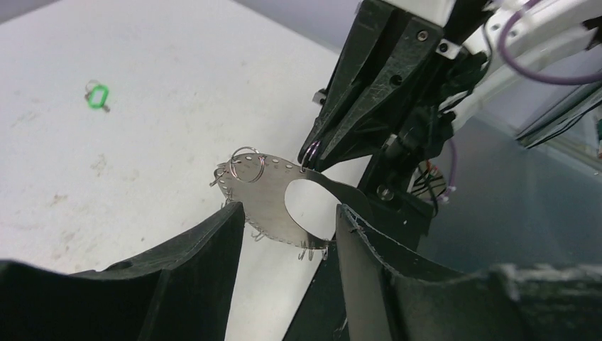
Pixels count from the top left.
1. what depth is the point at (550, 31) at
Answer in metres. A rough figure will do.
Around 0.33 metres.
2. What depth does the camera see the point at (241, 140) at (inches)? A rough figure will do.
21 inches.
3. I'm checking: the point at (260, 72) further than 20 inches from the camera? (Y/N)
Y
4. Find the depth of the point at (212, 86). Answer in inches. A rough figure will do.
It's about 23 inches away.
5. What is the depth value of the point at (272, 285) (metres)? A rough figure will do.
0.41 metres, roughly.
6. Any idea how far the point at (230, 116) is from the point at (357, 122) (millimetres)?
Around 387 millimetres.
